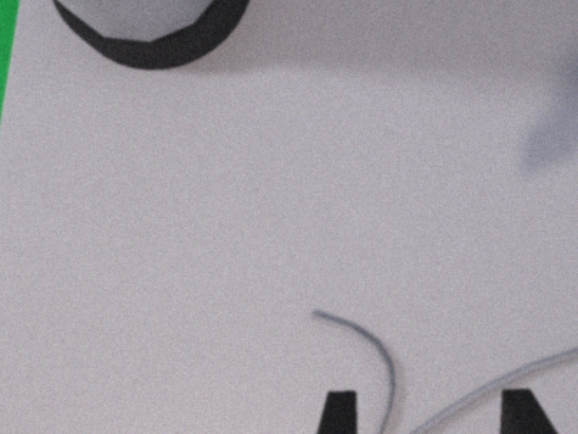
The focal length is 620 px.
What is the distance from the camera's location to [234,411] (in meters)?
0.26

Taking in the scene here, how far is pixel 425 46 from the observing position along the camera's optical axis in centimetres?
26.9

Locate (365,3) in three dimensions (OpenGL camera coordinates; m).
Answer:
(0.035, 0.098, -0.277)

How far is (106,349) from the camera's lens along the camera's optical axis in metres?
0.28

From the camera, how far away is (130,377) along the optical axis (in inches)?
10.70

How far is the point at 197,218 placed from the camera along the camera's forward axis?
276 mm

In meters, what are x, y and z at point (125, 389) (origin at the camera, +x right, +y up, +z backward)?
(-0.068, -0.073, -0.271)

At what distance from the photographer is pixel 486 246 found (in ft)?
0.83

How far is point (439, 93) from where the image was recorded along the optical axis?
266 mm

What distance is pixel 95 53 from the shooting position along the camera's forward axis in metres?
0.29

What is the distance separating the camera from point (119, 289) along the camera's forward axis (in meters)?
0.28

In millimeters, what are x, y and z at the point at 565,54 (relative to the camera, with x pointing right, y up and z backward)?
(122, 72, -258)
